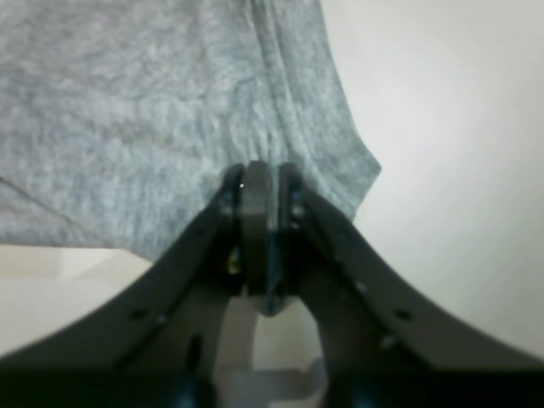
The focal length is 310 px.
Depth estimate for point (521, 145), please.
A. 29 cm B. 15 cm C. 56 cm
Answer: B
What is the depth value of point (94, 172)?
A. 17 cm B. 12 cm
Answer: B
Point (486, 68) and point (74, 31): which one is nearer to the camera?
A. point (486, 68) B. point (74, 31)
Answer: B
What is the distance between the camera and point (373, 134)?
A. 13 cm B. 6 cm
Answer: A
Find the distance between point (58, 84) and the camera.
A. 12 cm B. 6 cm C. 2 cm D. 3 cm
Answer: A
